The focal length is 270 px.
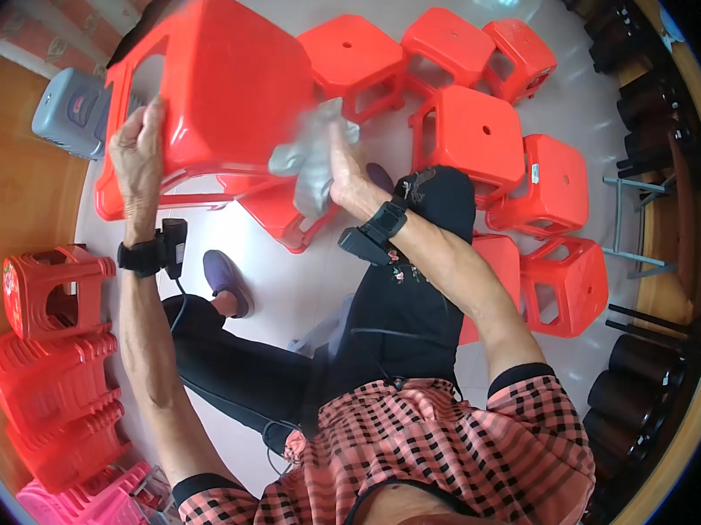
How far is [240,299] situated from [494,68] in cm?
138.8

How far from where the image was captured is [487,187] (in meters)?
0.747

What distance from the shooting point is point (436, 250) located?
0.324 metres

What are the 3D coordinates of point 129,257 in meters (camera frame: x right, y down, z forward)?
(-0.213, -0.002, 0.195)

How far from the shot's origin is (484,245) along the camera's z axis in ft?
1.883

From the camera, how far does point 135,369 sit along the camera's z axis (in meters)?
0.198

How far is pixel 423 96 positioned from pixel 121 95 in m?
0.880

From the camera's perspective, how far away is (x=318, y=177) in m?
0.354

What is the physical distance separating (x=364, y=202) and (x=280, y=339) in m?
0.641

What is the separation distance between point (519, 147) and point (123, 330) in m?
0.893

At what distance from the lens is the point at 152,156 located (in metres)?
0.186

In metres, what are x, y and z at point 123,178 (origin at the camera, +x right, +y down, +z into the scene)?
(-0.218, -0.079, 0.179)

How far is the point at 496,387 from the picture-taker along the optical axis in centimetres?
23.1

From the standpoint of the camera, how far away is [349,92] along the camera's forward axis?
0.599m

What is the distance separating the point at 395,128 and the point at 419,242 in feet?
2.289

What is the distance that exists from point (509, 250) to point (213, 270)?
86.0 centimetres

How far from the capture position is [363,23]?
0.551 meters

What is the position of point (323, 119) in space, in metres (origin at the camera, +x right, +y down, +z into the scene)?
(-0.034, -0.194, 0.328)
